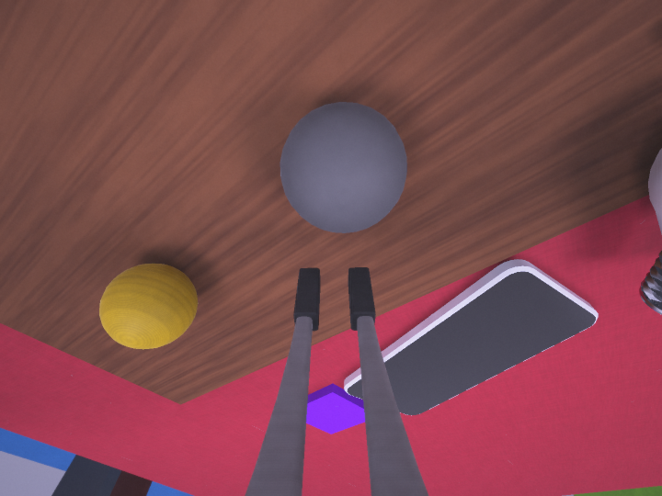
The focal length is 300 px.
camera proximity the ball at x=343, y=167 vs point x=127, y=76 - the ball at x=343, y=167
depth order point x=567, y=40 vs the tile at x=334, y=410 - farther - the tile at x=334, y=410
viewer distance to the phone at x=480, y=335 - 17.3 centimeters
